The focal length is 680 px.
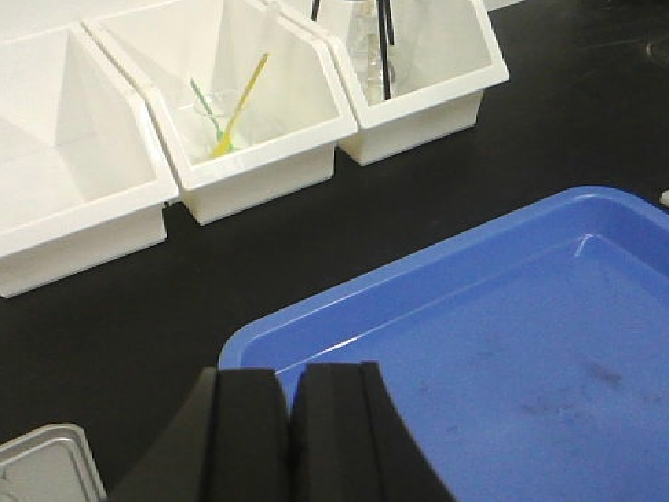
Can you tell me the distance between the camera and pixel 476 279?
0.488 meters

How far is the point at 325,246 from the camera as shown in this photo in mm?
532

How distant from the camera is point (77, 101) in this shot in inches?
24.78

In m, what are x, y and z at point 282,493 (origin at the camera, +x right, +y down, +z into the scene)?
(-0.007, 0.033, 0.091)

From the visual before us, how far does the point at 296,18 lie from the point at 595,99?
1.026 ft

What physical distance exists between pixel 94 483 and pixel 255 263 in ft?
0.674

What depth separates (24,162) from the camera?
0.634 meters

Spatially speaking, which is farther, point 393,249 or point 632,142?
point 632,142

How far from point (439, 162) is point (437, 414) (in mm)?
278

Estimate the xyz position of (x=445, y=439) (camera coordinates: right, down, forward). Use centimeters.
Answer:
(6.3, 10.7, 39.4)

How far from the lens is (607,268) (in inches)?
19.72

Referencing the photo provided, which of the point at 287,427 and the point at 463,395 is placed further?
the point at 463,395

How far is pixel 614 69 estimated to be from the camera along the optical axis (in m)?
0.747

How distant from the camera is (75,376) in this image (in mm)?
439

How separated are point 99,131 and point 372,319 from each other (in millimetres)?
318

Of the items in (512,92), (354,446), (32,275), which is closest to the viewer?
(354,446)

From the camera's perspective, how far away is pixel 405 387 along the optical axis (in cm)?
42.2

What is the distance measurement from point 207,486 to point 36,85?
0.623m

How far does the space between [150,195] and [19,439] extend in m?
0.189

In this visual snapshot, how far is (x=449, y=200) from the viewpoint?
0.575 meters

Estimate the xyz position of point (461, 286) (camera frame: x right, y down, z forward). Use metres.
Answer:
(0.089, 0.025, 0.483)

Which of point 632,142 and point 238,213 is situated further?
point 632,142

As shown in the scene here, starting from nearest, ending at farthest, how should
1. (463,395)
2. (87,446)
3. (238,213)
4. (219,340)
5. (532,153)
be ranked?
(87,446), (463,395), (219,340), (238,213), (532,153)
